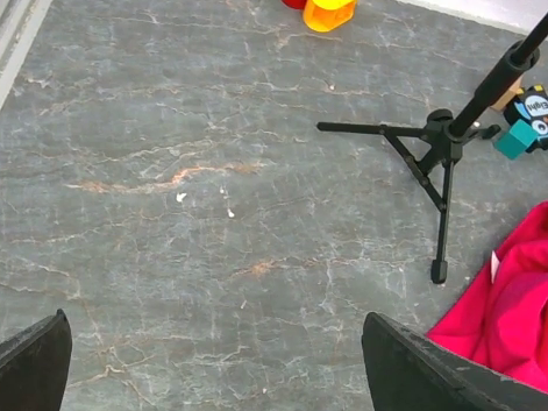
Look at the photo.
Is the fabric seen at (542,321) on the left or right of the gripper as seen in the photo?
right
Distance the end effector must still advance to come level with the fabric?
14.1 centimetres
